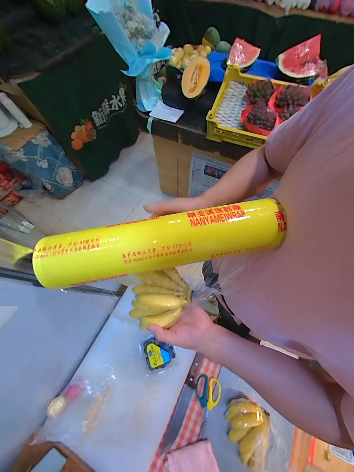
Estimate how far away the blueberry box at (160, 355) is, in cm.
51.6
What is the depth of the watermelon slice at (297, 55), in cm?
75.9
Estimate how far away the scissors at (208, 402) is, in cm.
49.9
